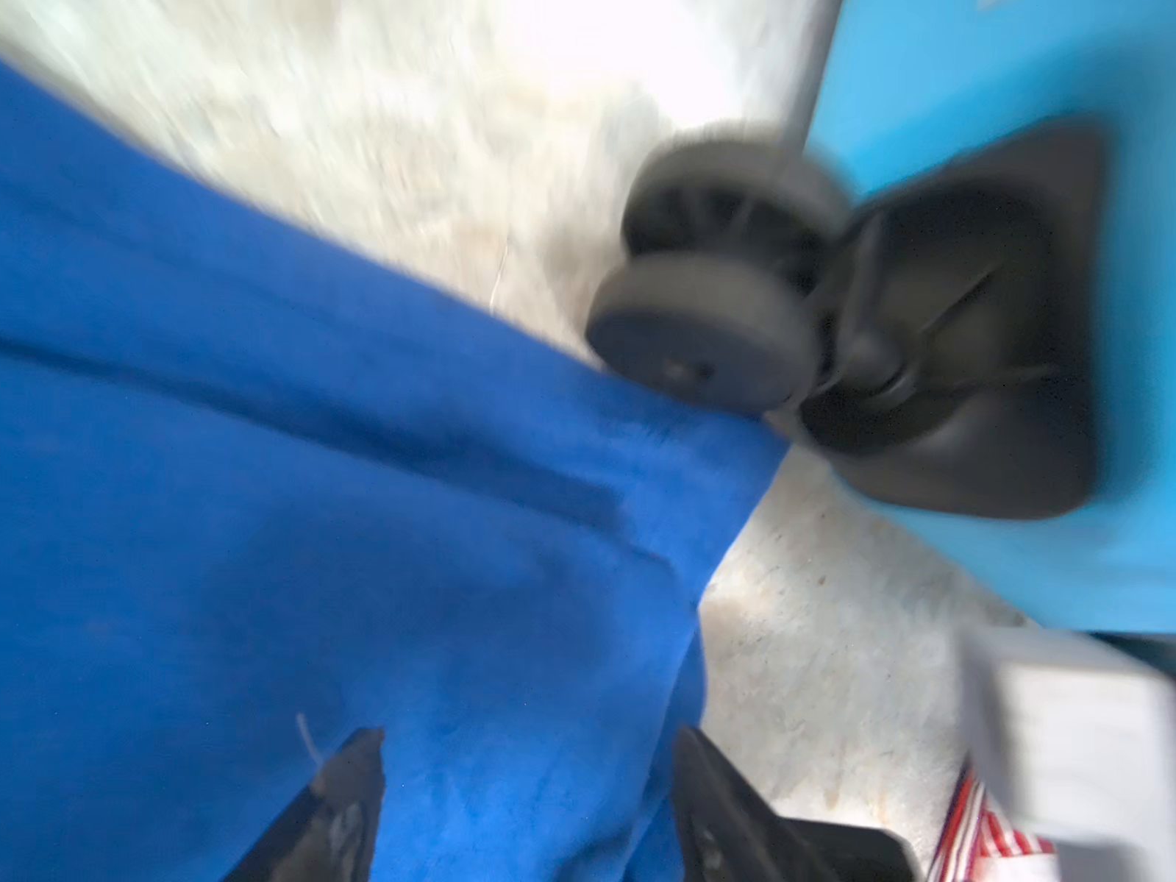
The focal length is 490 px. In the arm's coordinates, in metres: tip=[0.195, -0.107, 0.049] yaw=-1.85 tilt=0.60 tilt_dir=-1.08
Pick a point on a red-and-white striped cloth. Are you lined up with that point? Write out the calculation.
Red-and-white striped cloth: pixel (982, 850)
Spot straight below the gripper: (463, 670)
Gap right in the picture ≈ 0.291 m
Gap up in the picture ≈ -0.153 m
Picture right, in the arm's axes = (cos(yaw), sin(yaw)) = (cos(-1.85), sin(-1.85)) = (-0.276, -0.961)
Picture up, in the arm's axes = (-sin(yaw), cos(yaw)) = (0.961, -0.276)
Move = gap right * picture right + gap up * picture up = 0.291 * (-0.276, -0.961) + (-0.153) * (0.961, -0.276) = (-0.227, -0.237) m
Target = tip + move = (0.195, -0.107) + (-0.227, -0.237) = (-0.032, -0.344) m
Length of the move = sqrt((-0.227)^2 + (-0.237)^2) = 0.328 m
Lined up (within 0.02 m)? 0.328 >= 0.02, so no
